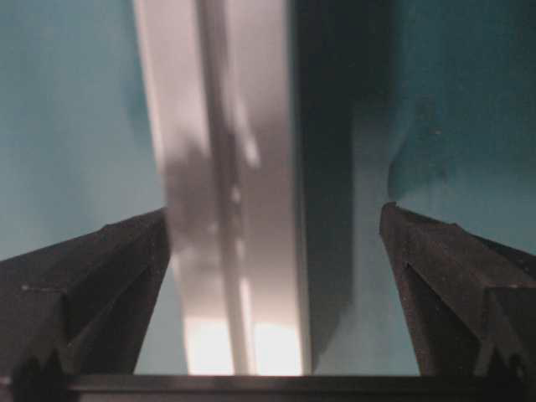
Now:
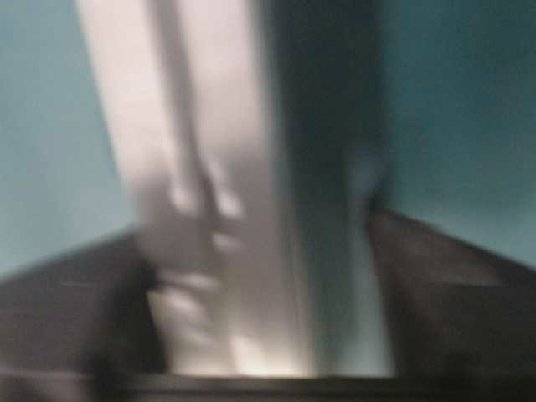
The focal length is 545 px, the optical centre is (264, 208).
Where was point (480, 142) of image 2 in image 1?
[486, 132]
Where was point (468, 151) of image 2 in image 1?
[474, 140]
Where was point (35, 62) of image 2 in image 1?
[76, 42]
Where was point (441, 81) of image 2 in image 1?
[453, 74]
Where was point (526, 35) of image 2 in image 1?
[532, 34]
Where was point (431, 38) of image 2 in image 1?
[445, 33]
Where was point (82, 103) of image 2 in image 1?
[117, 83]
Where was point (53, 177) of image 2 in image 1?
[85, 152]
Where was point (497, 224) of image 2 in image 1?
[499, 210]
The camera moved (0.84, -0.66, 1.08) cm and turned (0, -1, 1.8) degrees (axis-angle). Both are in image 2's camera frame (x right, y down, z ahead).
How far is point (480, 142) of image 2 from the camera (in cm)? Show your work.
Match in image 1: (486, 132)
Lens distortion: small
Without the rotation = (486, 132) rotated by (0, 1, -1.8) degrees = (495, 124)
Disparity in y = 124 − 142 = -18 px
Pixels from centre = 124 − 208 = -84 px
Depth = (focal length × move down − pixels from centre × move ahead) / disparity = (545 × (-0.66) − (-84) × 1.08) / (-18) = (-359.7 − (-90.72)) / (-18) = -268.98 / (-18) = 14.9 cm
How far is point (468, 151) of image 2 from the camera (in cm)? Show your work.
Match in image 1: (474, 140)
Lens distortion: small
Without the rotation = (474, 140) rotated by (0, 1, -1.8) degrees = (483, 133)
Disparity in y = 133 − 151 = -18 px
Pixels from centre = 133 − 208 = -75 px
Depth = (focal length × move down − pixels from centre × move ahead) / disparity = (545 × (-0.66) − (-75) × 1.08) / (-18) = (-359.7 − (-81)) / (-18) = -278.7 / (-18) = 15.5 cm
